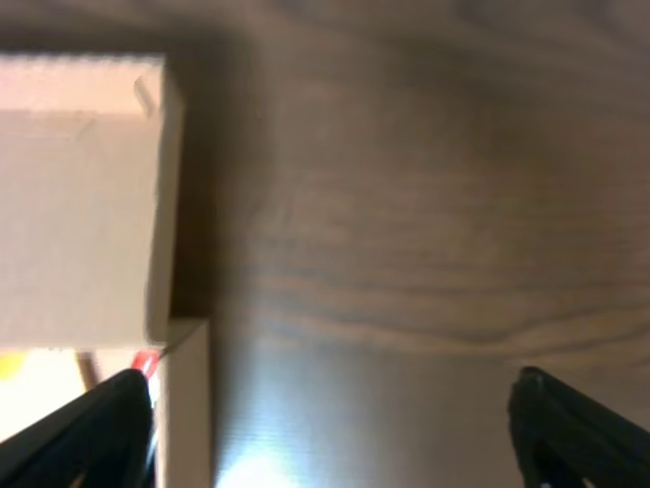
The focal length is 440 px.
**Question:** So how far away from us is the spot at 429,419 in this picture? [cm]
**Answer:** It's about 32.0 cm away.

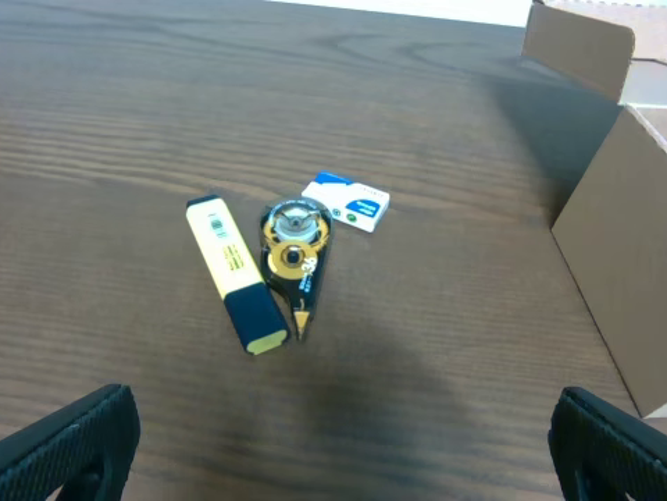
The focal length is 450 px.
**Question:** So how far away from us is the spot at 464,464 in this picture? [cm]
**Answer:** It's about 20.9 cm away.

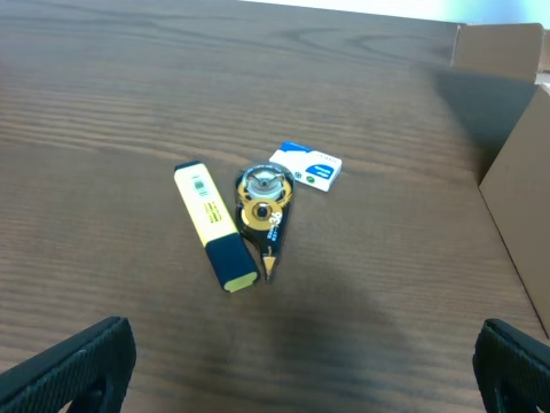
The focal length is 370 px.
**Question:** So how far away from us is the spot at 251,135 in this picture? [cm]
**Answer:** It's about 34.5 cm away.

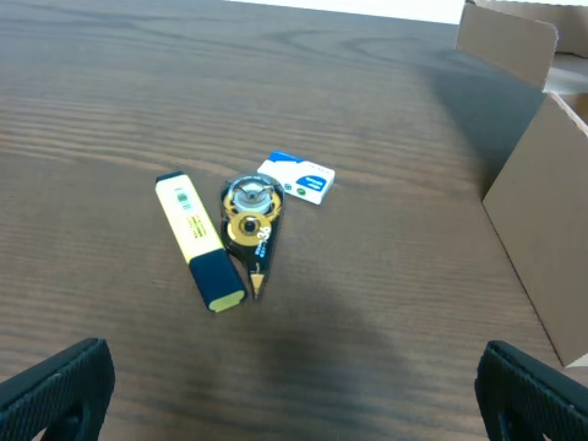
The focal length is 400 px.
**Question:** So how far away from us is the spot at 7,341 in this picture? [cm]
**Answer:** It's about 21.6 cm away.

